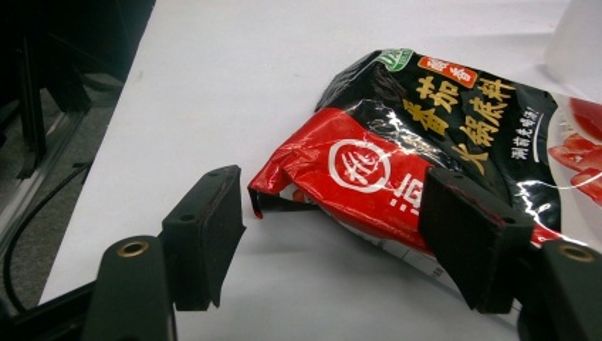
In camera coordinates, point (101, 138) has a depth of 105.2 cm.
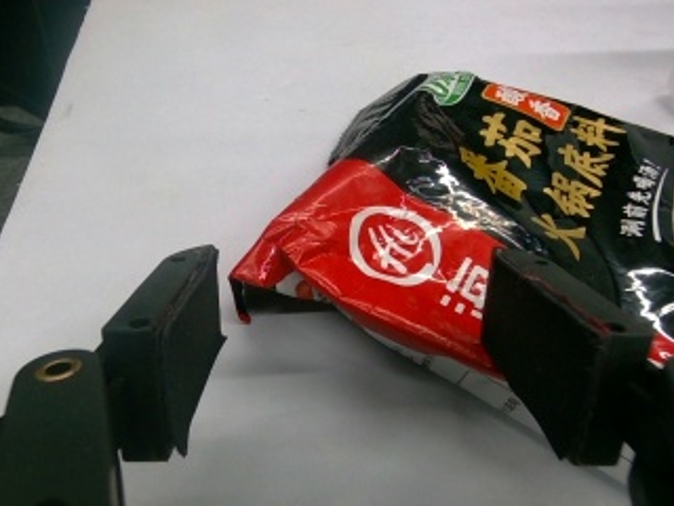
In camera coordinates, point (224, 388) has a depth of 11.9 cm.
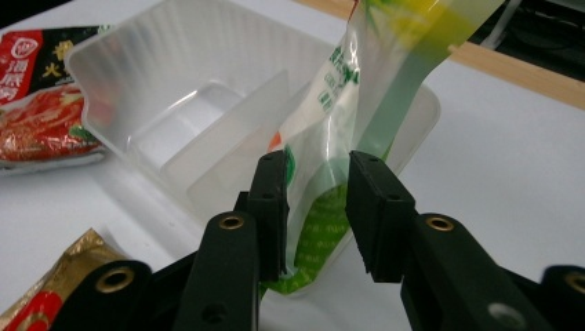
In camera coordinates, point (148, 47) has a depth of 25.5 cm.
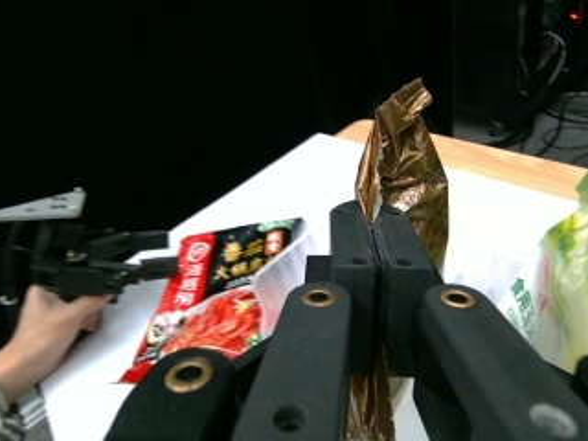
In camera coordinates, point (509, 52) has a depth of 132.3 cm.
